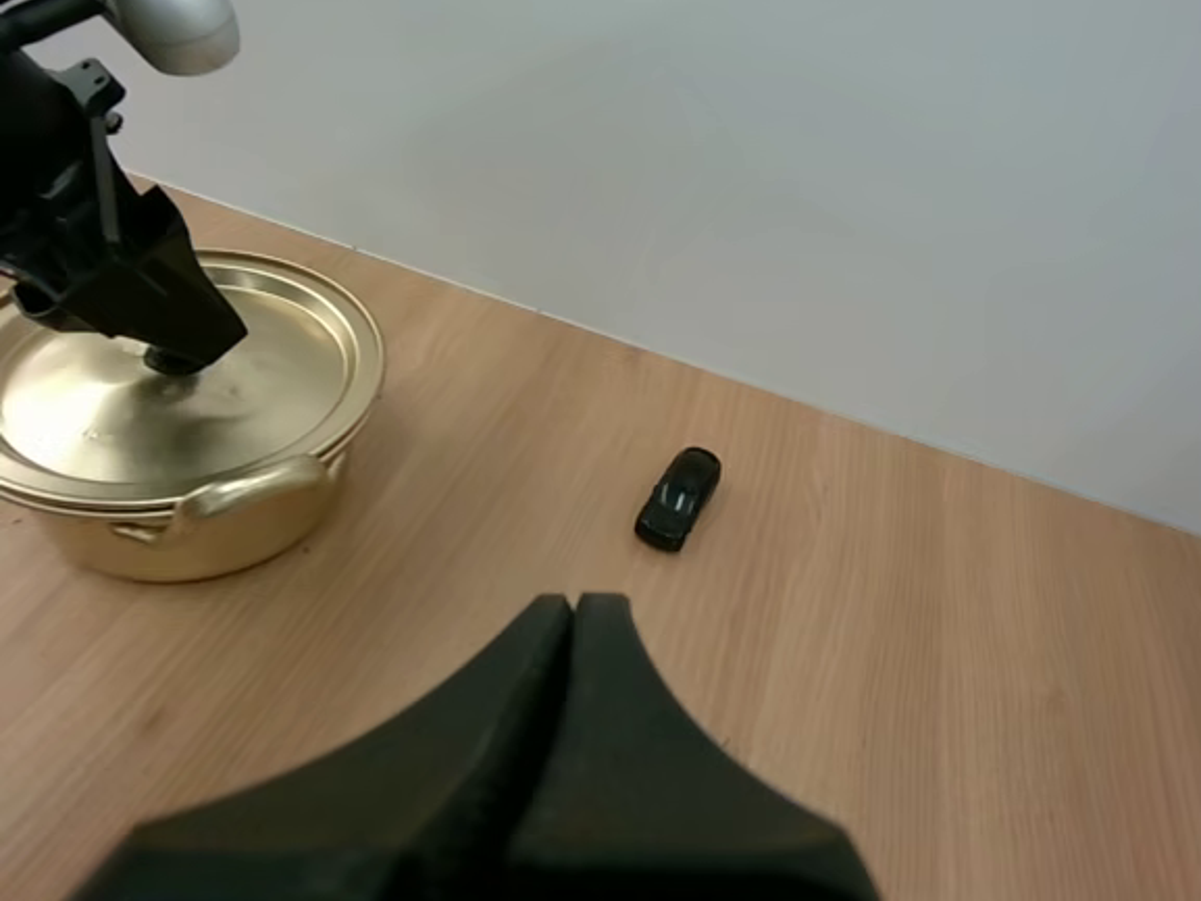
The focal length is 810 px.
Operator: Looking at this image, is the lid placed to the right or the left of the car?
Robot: Left.
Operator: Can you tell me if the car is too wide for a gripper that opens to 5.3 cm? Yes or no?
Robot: No.
